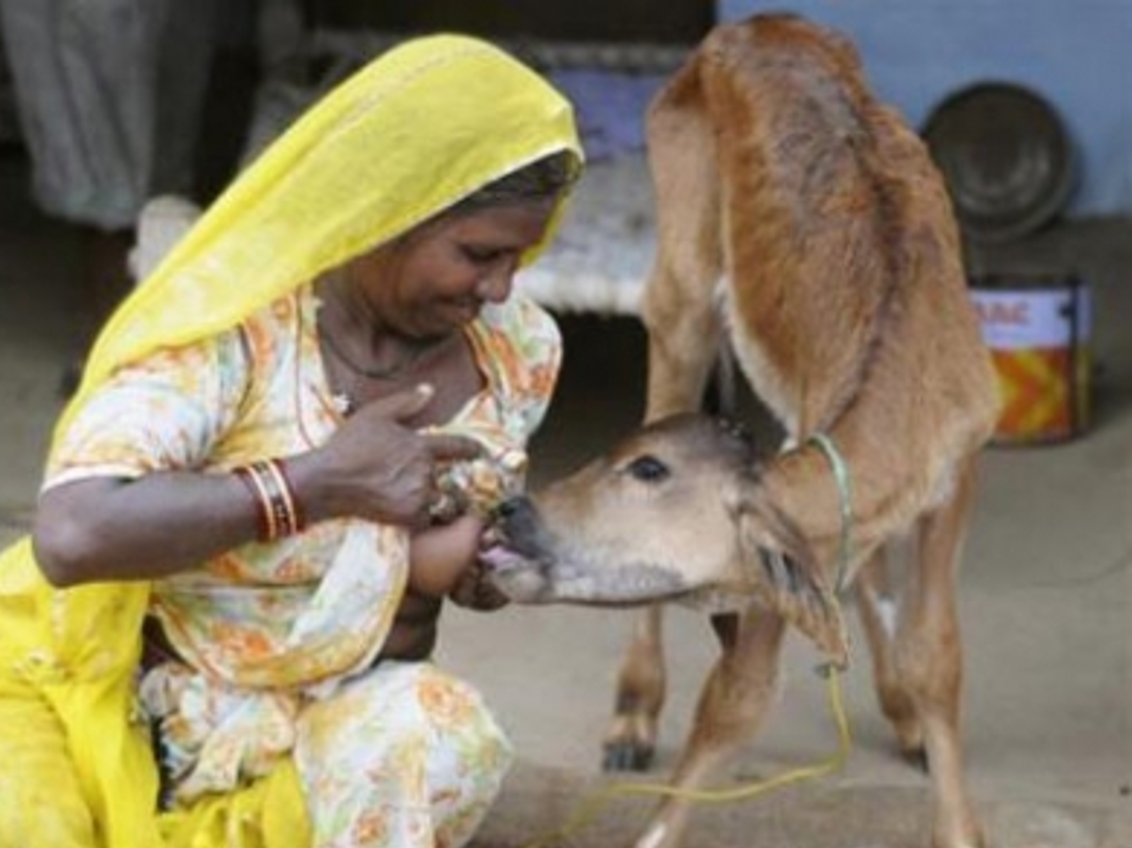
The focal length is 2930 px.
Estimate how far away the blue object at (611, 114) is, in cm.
759.8
